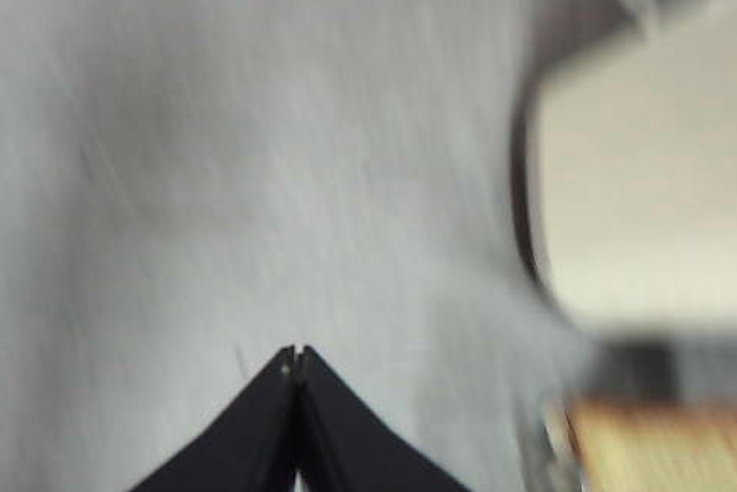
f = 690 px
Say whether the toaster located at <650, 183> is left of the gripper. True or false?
false

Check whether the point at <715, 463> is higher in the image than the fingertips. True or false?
False.

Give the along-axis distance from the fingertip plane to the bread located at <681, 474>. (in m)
Projected onto the approach axis, the distance from the fingertips to the bread located at <681, 474> comes to 0.163 meters.

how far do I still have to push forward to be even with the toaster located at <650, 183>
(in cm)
Ignoring sideways offset, the toaster located at <650, 183> is ahead of the fingertips along the approach axis by 18.1 centimeters.

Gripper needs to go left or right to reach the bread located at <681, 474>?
The lateral correction needed for the bread located at <681, 474> is to the right.

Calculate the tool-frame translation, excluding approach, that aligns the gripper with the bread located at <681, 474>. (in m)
Aligning the claw with the bread located at <681, 474> in the tool frame takes 0.182 meters to the right and 0.153 meters down.

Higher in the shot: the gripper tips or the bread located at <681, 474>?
In the shot, the gripper tips appear higher than the bread located at <681, 474>.

